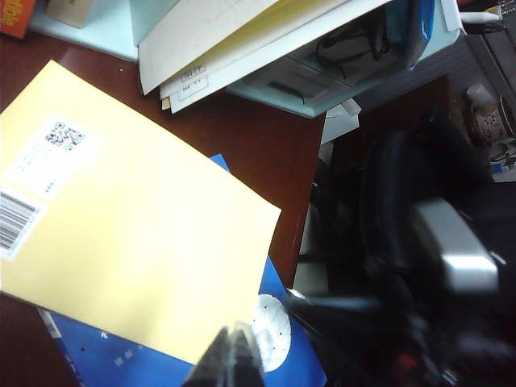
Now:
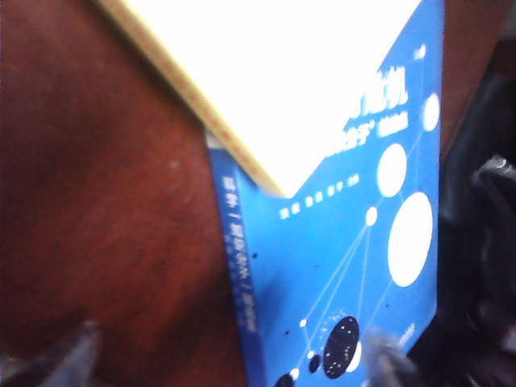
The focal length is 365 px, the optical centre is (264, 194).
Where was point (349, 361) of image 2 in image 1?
out of view
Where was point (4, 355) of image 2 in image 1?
out of view
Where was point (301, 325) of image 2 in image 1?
out of view
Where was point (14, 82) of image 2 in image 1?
out of view
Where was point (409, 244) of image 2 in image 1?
[267, 336]
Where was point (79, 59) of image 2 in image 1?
out of view
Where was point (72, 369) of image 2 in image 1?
on the gripper
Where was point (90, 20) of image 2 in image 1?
out of view
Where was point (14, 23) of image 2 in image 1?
out of view
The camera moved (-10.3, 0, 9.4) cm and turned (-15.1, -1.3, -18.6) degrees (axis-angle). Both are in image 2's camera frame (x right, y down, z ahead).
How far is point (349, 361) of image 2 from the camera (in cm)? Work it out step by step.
In image 1: out of view, so can't triangulate
Depth by eye ~ 18.9 cm
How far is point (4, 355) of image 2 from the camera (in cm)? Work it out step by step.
In image 1: out of view, so can't triangulate
Depth by eye ~ 8.9 cm
